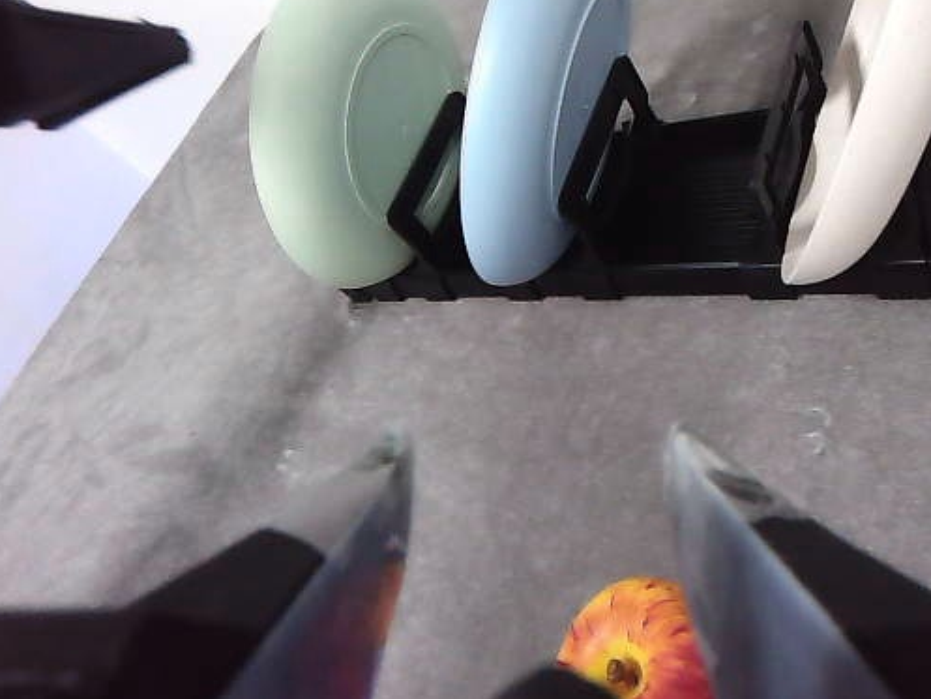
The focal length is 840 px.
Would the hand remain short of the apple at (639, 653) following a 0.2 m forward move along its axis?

No

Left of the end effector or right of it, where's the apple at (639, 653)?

Right

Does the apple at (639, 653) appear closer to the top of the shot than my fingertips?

No

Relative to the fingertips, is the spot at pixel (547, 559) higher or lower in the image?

Lower

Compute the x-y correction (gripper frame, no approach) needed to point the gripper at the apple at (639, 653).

0.033 m to the right, 0.143 m down

